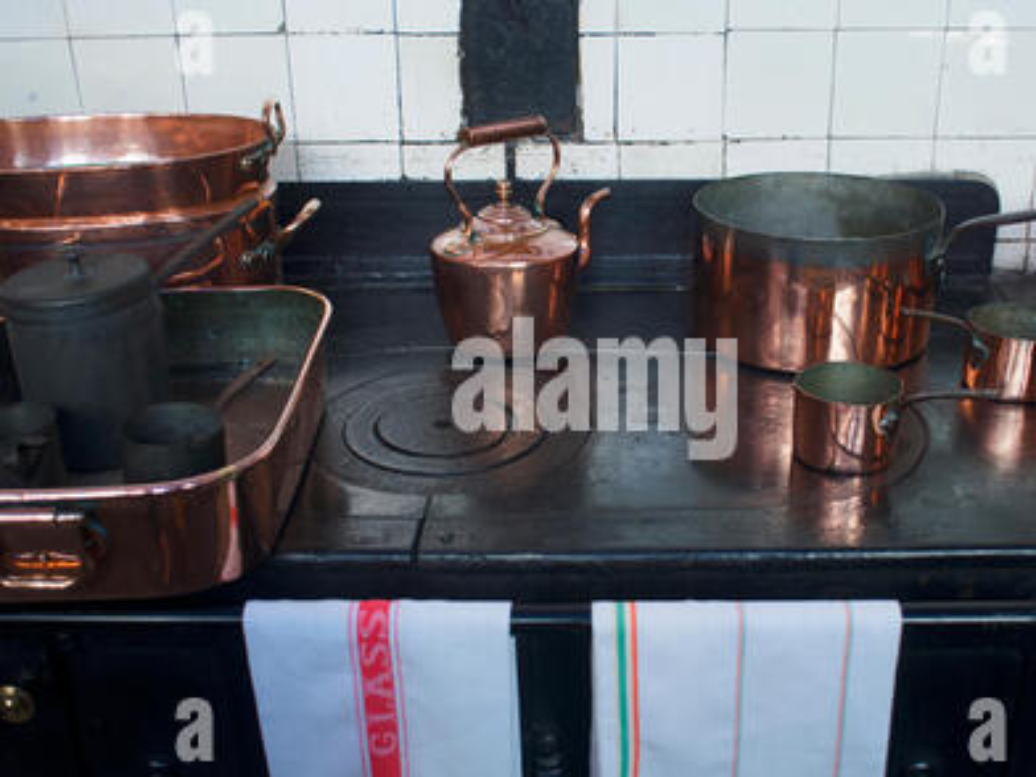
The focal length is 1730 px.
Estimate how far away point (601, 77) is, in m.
2.340
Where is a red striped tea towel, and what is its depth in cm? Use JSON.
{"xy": [743, 696], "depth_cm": 176.9}
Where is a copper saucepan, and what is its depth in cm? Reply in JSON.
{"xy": [854, 416], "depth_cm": 186.4}
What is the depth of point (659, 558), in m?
1.771
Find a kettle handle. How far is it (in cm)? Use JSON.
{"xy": [503, 136], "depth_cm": 207.5}
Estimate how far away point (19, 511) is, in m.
1.636
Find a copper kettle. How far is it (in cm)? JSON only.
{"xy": [508, 252], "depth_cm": 207.5}
